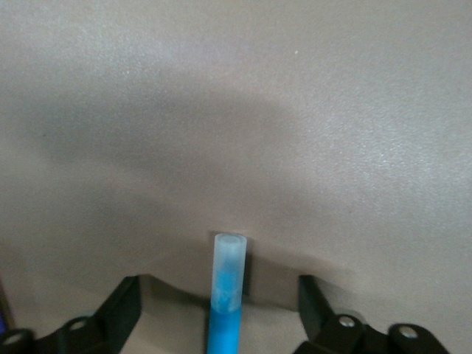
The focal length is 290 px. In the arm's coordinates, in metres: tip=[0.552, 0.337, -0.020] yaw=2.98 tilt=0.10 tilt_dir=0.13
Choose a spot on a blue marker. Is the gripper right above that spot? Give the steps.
Blue marker: pixel (225, 296)
Spot straight below the gripper: (218, 282)
Error right in the image ≈ 0.008 m
Error up in the image ≈ 0.007 m (as if seen from straight overhead; perspective puts the point's pixel below the landing spot)
Image right, in the arm's axes = (cos(yaw), sin(yaw)) = (cos(2.98), sin(2.98)) = (-0.987, 0.161)
Image up, in the arm's axes = (-sin(yaw), cos(yaw)) = (-0.161, -0.987)
Move = error right × image right + error up × image up = 0.008 × (-0.987, 0.161) + 0.007 × (-0.161, -0.987) = (-0.009, -0.006) m
New position = tip + move = (0.552, 0.337) + (-0.009, -0.006) = (0.543, 0.331) m
Length of the move = √((-0.009)² + (-0.006)²) = 0.011 m
Lined up (within 0.02 m)? 0.011 < 0.02, so yes
